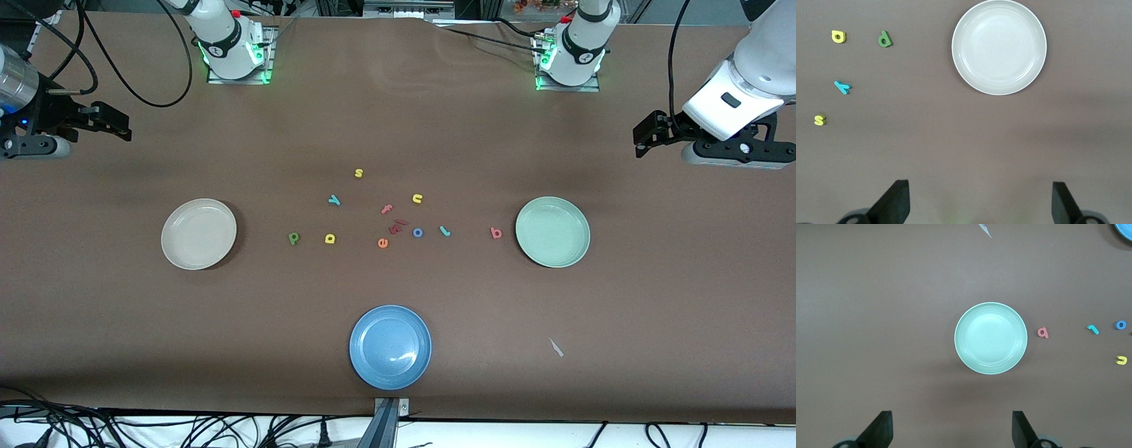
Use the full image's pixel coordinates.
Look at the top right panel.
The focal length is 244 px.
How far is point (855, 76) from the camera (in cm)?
54.6
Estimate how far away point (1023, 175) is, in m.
0.619
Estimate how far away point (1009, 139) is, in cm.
59.1
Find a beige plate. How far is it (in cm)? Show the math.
Position in the image: (999, 48)
Endpoints: (951, 46), (1046, 46)
Size in pixels = 1046 - 951 = 95 px
True size ~ 20.0 cm
Distance from the camera = focal length * true size / size in pixels = 244 * 20.0 / 95 = 51.4 cm
